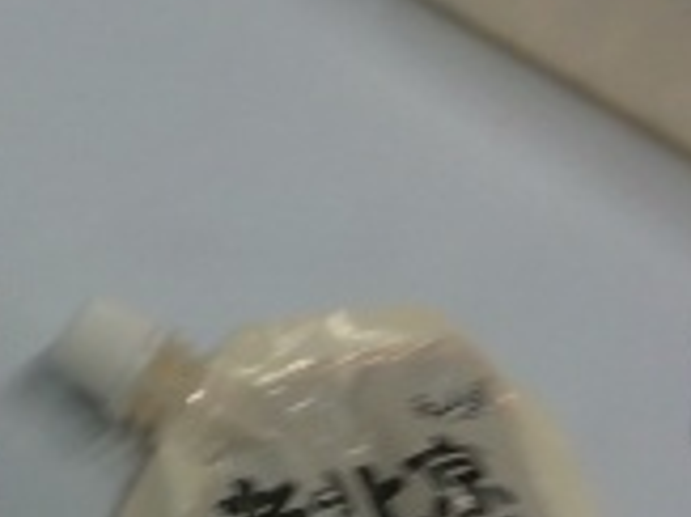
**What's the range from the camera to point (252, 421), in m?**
0.180 metres.

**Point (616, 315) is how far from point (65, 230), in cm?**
13.6 centimetres.

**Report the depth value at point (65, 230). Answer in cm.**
21.2 centimetres.

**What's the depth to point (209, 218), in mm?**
226 millimetres.

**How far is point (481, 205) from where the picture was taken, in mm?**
251 millimetres.

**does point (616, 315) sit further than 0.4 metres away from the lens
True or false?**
False.

